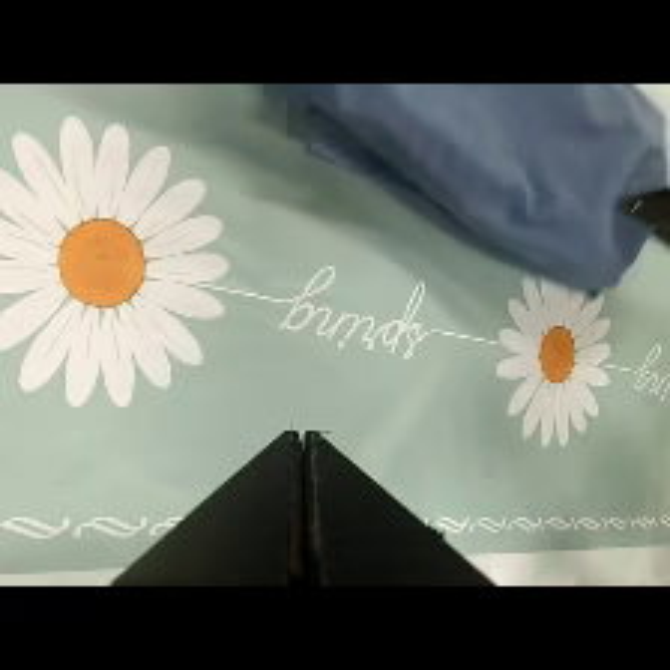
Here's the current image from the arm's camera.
Of the point at (x=294, y=276) and the point at (x=100, y=468), the more distant from the viewpoint is the point at (x=294, y=276).
The camera is separated from the point at (x=163, y=315) by 329 mm.
From the lens, the point at (x=327, y=142) is about 377 mm away.
Given the point at (x=225, y=303) and the point at (x=626, y=342), the farther one from the lens is the point at (x=626, y=342).
As the crow flies, the point at (x=294, y=276) to the point at (x=527, y=486) is 225 mm.
Taking depth into account, the point at (x=626, y=342) and the point at (x=163, y=315) are 366 mm apart.
The distance between the lens and the point at (x=527, y=486) is 475 mm.
